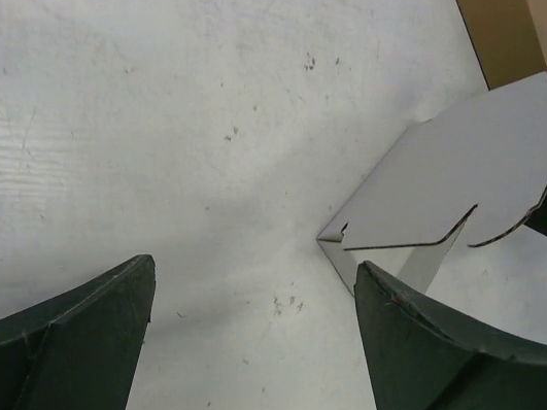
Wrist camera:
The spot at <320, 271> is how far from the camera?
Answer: That's 25.6 centimeters.
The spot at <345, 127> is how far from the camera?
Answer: That's 27.7 centimeters.
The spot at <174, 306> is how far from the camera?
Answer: That's 19.6 centimeters.
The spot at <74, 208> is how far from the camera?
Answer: That's 17.2 centimeters.
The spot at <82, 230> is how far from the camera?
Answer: That's 17.3 centimeters.
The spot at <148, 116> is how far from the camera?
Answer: That's 19.5 centimeters.
